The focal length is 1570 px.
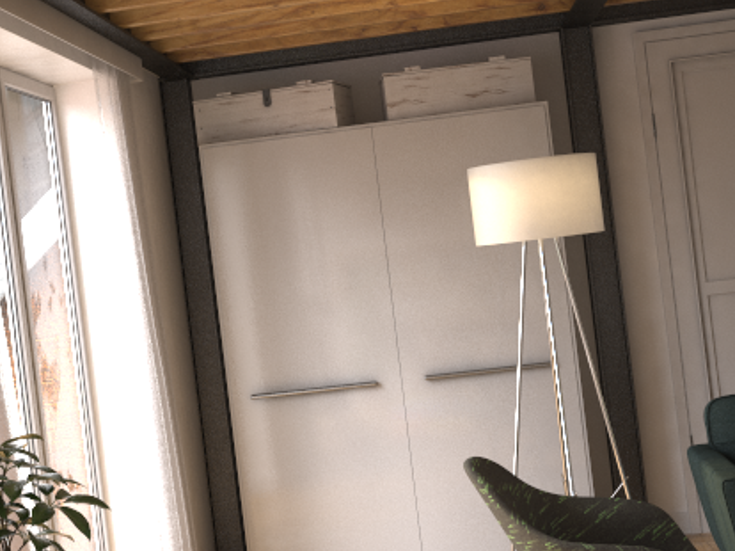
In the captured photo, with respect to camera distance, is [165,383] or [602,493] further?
[602,493]

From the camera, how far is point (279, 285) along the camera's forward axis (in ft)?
22.3

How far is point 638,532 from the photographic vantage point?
487cm

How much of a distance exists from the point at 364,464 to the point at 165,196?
1.51 m

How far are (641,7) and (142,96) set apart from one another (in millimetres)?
2283

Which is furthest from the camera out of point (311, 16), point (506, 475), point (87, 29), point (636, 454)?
point (636, 454)

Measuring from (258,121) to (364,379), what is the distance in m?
1.21

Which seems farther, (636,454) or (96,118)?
(636,454)

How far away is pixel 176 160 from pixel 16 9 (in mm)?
2835

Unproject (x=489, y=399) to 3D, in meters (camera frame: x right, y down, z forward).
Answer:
(0.52, 0.53, 6.75)

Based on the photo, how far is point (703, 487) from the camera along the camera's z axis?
18.8ft

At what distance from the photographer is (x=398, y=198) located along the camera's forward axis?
22.1ft

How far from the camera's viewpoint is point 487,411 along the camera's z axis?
22.2ft

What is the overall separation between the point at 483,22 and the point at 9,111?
2266 mm

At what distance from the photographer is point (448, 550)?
678 cm

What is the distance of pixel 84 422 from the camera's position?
6.02 meters

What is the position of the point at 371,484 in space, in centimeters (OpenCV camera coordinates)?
(2, 90, 679)

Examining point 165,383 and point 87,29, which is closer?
point 87,29

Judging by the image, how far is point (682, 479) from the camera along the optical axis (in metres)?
7.30

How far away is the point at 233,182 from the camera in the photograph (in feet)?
22.2

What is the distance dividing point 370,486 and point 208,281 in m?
1.23

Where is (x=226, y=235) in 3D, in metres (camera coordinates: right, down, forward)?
(-0.61, -0.17, 6.79)

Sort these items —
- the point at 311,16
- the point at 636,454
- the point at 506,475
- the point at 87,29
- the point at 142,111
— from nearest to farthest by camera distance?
the point at 506,475 < the point at 87,29 < the point at 311,16 < the point at 142,111 < the point at 636,454
